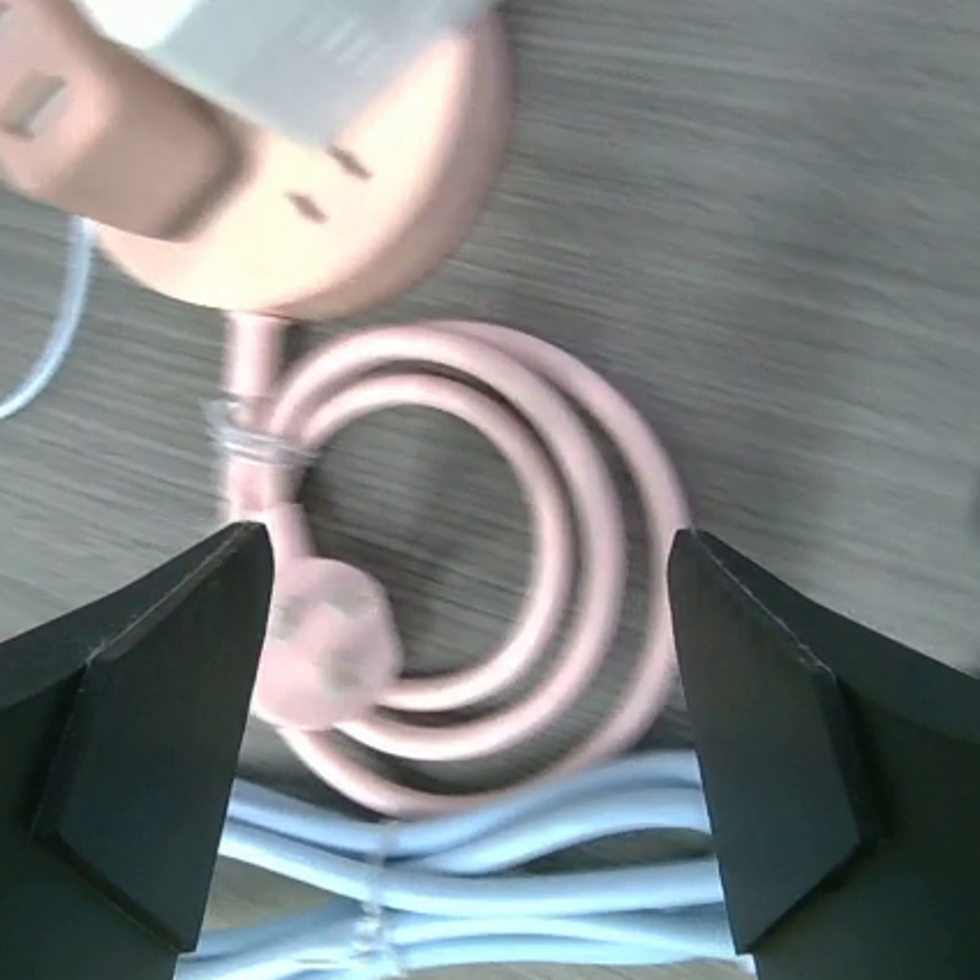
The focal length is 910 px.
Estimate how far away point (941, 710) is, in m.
0.07
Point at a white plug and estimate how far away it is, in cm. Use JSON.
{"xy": [285, 5], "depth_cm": 13.4}
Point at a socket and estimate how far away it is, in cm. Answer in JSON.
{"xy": [322, 232], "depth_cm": 18.4}
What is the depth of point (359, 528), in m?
0.22
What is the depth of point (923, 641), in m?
0.18
